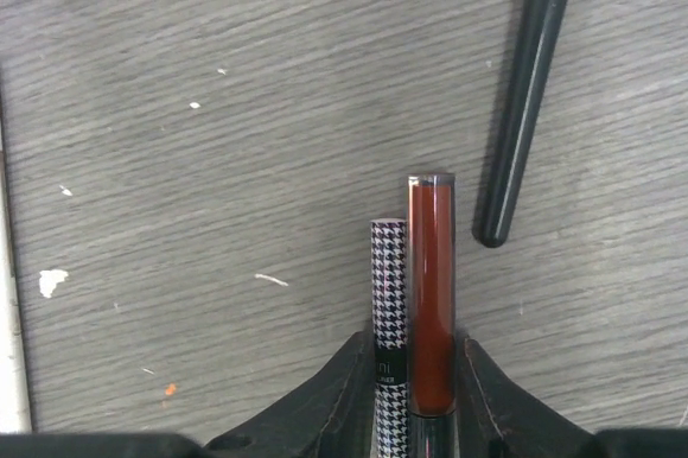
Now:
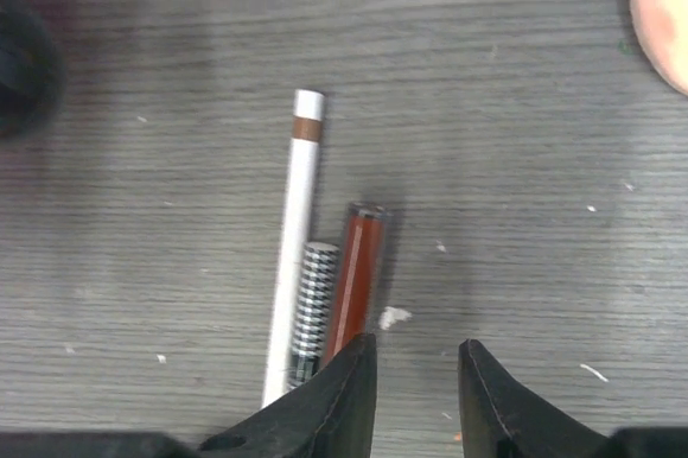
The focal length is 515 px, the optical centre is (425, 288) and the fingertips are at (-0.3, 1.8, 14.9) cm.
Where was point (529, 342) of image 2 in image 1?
[194, 266]
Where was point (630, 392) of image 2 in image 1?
[317, 289]
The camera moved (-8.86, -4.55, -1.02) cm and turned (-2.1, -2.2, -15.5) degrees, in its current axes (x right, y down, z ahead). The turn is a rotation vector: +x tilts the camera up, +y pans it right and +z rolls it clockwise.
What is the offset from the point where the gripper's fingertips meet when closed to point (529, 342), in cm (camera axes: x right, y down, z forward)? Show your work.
Same point in image 1: (194, 266)
Lens distortion: small
Corrected for the turn = (194, 266) rotated by (2.1, 2.2, 15.5) degrees = (233, 190)
Shift in x = 233 - 529 = -296 px
Pixels from centre = 233 - 425 = -192 px
Depth = (focal length · move right - pixels from centre · move ahead) / shift = (515 · (-8.86) - (-192) · (-1.02)) / (-296) = (-4562.9 - 195.84) / (-296) = -4758.74 / (-296) = 16.1 cm
Right of the camera = (x - centre x) · depth / focal length = (529 - 425) · 16.1 / 515 = 3.3 cm
Down from the camera = (y - centre y) · depth / focal length = (342 - 288) · 16.1 / 515 = 1.7 cm
From the fingertips = (right, down, depth) - fingertips = (3.3, 1.7, 16.1) - (-0.3, 1.8, 14.9) = (3.6, -0.1, 1.2) cm
Between the fingers? maybe
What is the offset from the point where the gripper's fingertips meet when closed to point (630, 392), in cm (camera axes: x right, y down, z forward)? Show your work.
Same point in image 1: (317, 289)
Lens distortion: small
Corrected for the turn = (317, 289) rotated by (2.1, 2.2, 15.5) degrees = (343, 244)
Shift in x = 343 - 630 = -287 px
Pixels from centre = 343 - 425 = -82 px
Depth = (focal length · move right - pixels from centre · move ahead) / shift = (515 · (-8.86) - (-82) · (-1.02)) / (-287) = (-4562.9 - 83.64) / (-287) = -4646.54 / (-287) = 16.2 cm
Right of the camera = (x - centre x) · depth / focal length = (630 - 425) · 16.2 / 515 = 6.4 cm
Down from the camera = (y - centre y) · depth / focal length = (392 - 288) · 16.2 / 515 = 3.3 cm
From the fingertips = (right, down, depth) - fingertips = (6.4, 3.3, 16.2) - (-0.3, 1.8, 14.9) = (6.7, 1.5, 1.3) cm
Between the fingers? no
